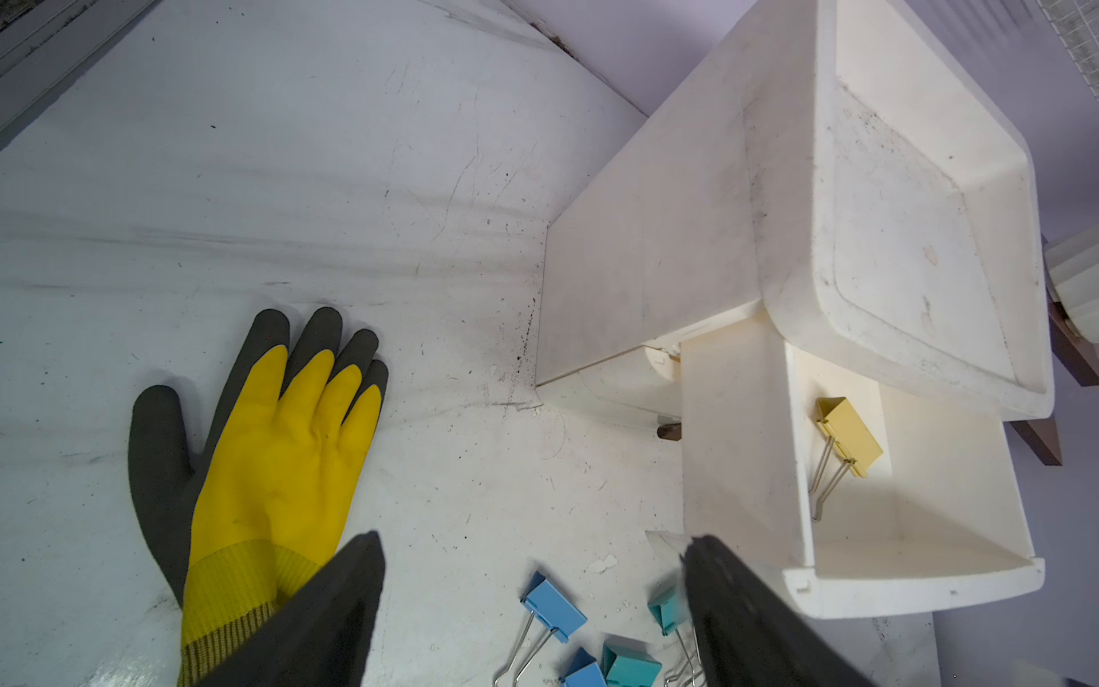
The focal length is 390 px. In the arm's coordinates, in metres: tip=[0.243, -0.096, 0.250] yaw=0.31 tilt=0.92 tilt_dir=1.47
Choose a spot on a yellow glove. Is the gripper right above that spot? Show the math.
Yellow glove: at (272, 506)
Going straight down, the gripper lands at: (396, 510)
Offset right in the picture ≈ -0.078 m
Offset up in the picture ≈ 0.004 m
Picture right, in the arm's axes = (cos(yaw), sin(yaw)) = (cos(0.31), sin(0.31)) = (0.952, 0.305)
Picture up, in the arm's axes = (-sin(yaw), cos(yaw)) = (-0.305, 0.952)
Move = offset right × picture right + offset up × picture up = -0.078 × (0.952, 0.305) + 0.004 × (-0.305, 0.952) = (-0.075, -0.020) m
Goal = tip + move = (0.243, -0.096) + (-0.075, -0.020) = (0.168, -0.116) m
Distance to move = √((-0.075)² + (-0.020)²) = 0.078 m
Lined up (within 0.02 m)? 0.078 ≥ 0.02, so no
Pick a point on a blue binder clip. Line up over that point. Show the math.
Blue binder clip: at (547, 604)
Going straight down, the gripper lands at: (396, 510)
Offset right in the picture ≈ 0.122 m
Offset up in the picture ≈ -0.068 m
Picture right, in the arm's axes = (cos(yaw), sin(yaw)) = (cos(0.31), sin(0.31)) = (0.952, 0.305)
Picture up, in the arm's axes = (-sin(yaw), cos(yaw)) = (-0.305, 0.952)
Move = offset right × picture right + offset up × picture up = 0.122 × (0.952, 0.305) + (-0.068) × (-0.305, 0.952) = (0.137, -0.028) m
Goal = tip + move = (0.243, -0.096) + (0.137, -0.028) = (0.380, -0.124) m
Distance to move = √(0.137² + (-0.028)²) = 0.140 m
Lined up to begin with (within 0.02 m)? 0.140 ≥ 0.02, so no
